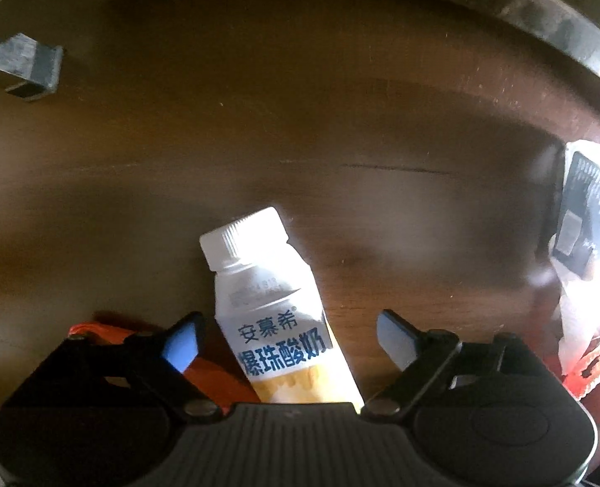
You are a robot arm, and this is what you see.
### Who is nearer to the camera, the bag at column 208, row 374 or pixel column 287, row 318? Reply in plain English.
Pixel column 287, row 318.

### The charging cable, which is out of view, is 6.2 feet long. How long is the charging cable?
6.2 feet

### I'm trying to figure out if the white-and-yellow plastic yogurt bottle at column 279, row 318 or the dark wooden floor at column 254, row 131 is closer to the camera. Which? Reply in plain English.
The white-and-yellow plastic yogurt bottle is closer to the camera.

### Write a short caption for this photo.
Gripper reaching for a bottle

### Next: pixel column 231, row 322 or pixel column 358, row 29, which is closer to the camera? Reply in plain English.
Pixel column 231, row 322 is closest.

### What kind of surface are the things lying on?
A dark brown wooden surface

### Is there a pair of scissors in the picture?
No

